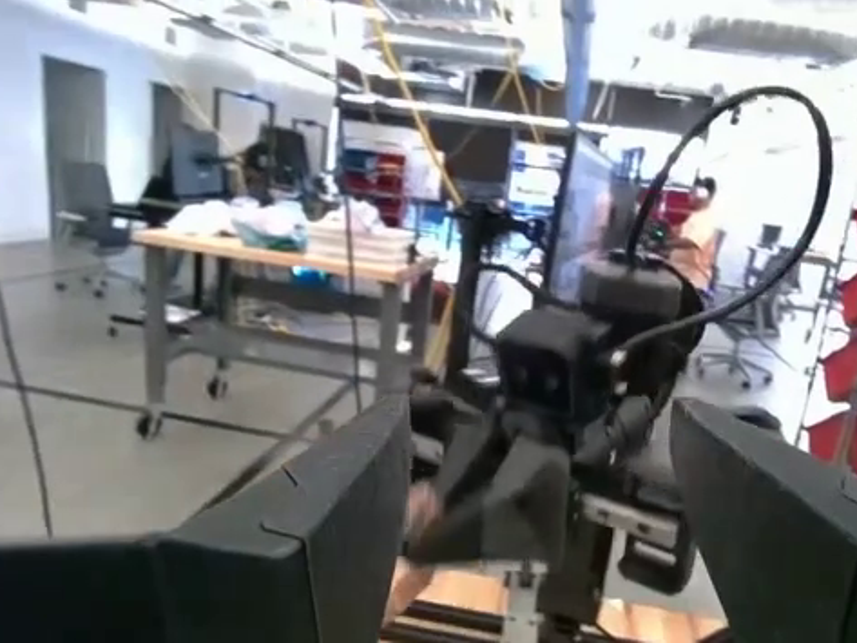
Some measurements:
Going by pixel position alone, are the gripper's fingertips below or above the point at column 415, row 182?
below

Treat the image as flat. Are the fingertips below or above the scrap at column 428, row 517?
above

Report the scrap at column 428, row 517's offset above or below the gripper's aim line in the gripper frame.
108 millimetres down

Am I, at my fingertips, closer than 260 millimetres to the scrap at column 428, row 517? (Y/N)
Y

